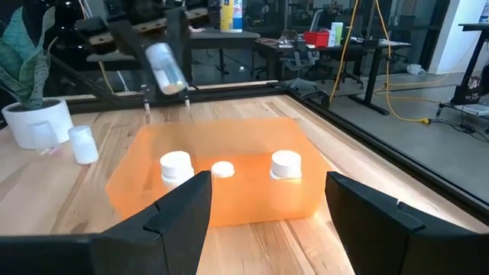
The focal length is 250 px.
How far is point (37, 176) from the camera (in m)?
0.389
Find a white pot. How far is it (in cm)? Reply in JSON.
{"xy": [53, 114], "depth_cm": 46.6}
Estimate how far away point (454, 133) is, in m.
2.538
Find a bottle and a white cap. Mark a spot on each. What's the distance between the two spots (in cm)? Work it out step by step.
Bottle: pixel (84, 145), depth ~ 41.3 cm
White cap: pixel (223, 167), depth ~ 29.4 cm
Difference across the image ~ 24.8 cm
Depth difference = 41.3 - 29.4 = 11.9 cm
Total distance = sqrt(difference across the image**2 + depth difference**2) = sqrt(24.8**2 + 11.9**2) = 27.5 cm
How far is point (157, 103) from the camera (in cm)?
69.6
